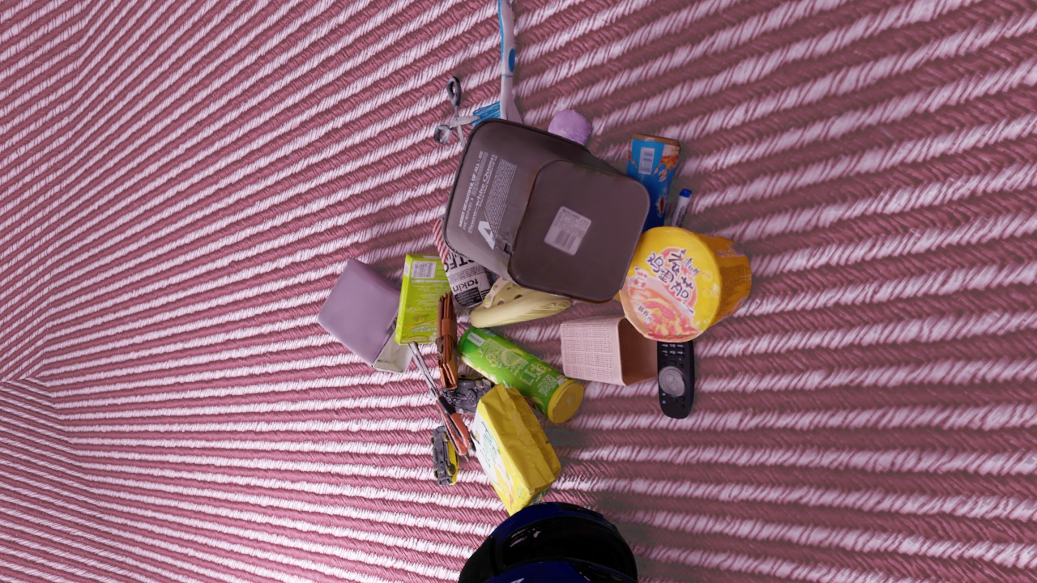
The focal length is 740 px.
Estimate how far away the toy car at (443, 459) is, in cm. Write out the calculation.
Edges: (440, 425), (449, 485)
True size parallel to the image plane ~ 10.6 cm
Size in pixels = sqrt((449 - 440)**2 + (485 - 425)**2) = 61 px
Depth = focal length * true size / size in pixels = 740 * 10.6 / 61 = 128.6 cm
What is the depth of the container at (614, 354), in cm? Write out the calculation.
Edges: (561, 350), (656, 350)
True size parallel to the image plane ~ 13.0 cm
Size in pixels = 656 - 561 = 95 px
Depth = focal length * true size / size in pixels = 740 * 13.0 / 95 = 101.3 cm
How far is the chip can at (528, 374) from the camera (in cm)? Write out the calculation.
Edges: (460, 339), (579, 408)
True size parallel to the image plane ~ 21.2 cm
Size in pixels = sqrt((579 - 460)**2 + (408 - 339)**2) = 138 px
Depth = focal length * true size / size in pixels = 740 * 21.2 / 138 = 113.7 cm
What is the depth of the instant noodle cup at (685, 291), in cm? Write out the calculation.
Edges: (618, 292), (750, 292)
True size parallel to the image plane ~ 15.9 cm
Size in pixels = 750 - 618 = 132 px
Depth = focal length * true size / size in pixels = 740 * 15.9 / 132 = 89.1 cm
